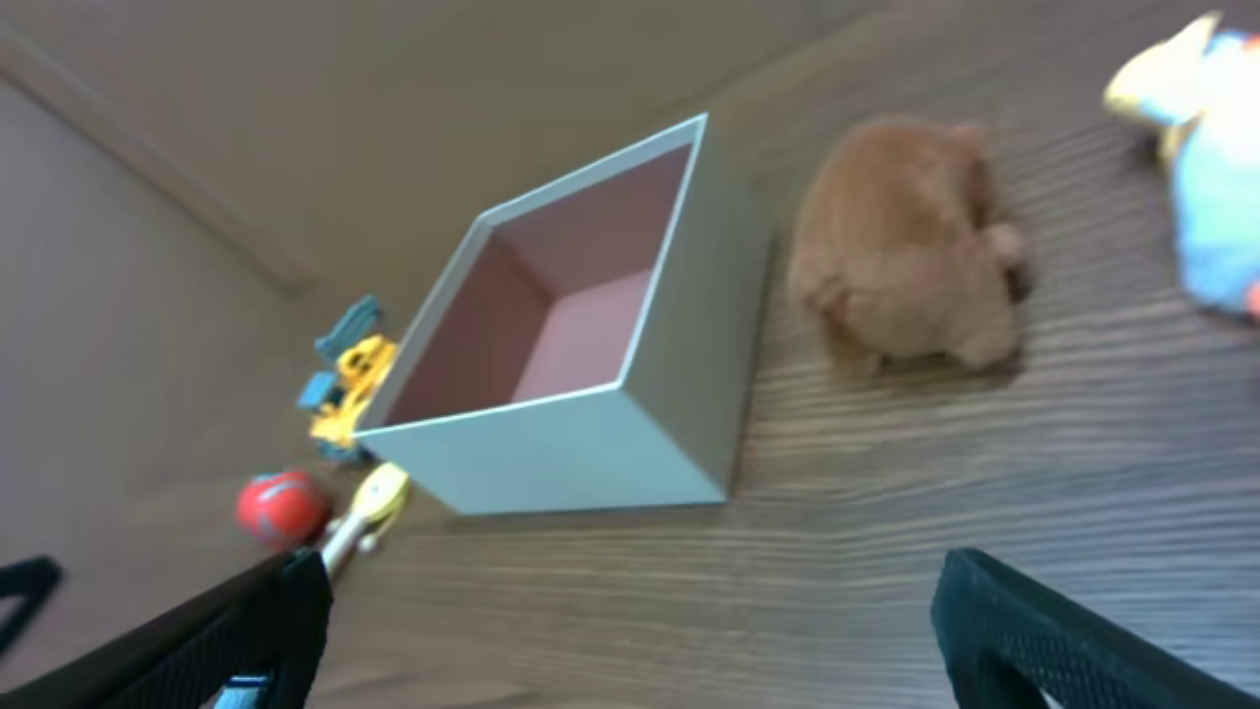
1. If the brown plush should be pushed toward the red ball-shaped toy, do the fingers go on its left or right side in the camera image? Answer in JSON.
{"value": "right"}
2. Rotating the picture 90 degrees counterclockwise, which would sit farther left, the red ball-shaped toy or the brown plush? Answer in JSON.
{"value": "the brown plush"}
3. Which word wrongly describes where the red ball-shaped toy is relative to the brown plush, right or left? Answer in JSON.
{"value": "right"}
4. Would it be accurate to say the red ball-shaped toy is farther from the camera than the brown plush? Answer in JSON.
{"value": "yes"}
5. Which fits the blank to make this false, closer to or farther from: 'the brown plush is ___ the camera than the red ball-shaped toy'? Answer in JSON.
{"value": "farther from"}
